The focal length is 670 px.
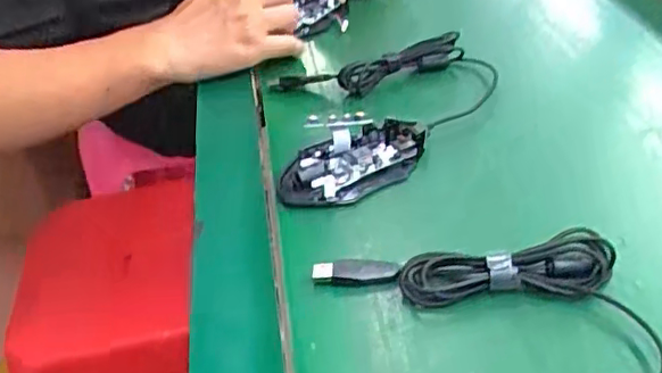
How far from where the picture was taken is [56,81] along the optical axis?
0.62 meters

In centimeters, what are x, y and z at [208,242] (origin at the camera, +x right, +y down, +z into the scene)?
(-8.0, 3.7, 43.6)

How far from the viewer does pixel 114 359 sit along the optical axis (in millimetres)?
767

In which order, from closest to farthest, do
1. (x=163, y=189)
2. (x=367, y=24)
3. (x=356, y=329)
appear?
(x=356, y=329)
(x=367, y=24)
(x=163, y=189)

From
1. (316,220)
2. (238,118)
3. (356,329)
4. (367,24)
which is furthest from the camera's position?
(367,24)

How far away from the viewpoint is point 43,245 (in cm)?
103.6

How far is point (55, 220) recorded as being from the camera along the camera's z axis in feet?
3.41

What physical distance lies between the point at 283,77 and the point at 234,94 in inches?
1.98

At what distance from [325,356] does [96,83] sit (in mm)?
373

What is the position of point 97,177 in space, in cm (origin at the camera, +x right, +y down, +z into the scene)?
(-45.1, -1.6, 129.0)

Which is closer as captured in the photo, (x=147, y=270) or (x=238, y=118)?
(x=238, y=118)

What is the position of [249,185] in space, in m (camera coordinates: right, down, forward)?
(-0.058, 0.000, 0.477)

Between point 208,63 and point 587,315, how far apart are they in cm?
42.7

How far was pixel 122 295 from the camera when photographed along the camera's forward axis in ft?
3.42

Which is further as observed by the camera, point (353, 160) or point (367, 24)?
point (367, 24)

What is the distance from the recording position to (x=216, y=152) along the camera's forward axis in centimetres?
52.4

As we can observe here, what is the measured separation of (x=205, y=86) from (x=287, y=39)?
93 mm

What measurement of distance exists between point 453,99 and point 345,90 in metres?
0.10

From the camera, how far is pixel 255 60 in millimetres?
655

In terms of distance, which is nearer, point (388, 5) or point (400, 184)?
point (400, 184)

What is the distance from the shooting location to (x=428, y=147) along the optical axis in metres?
0.51

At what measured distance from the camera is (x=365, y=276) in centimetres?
40.8

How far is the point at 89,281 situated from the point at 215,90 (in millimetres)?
564
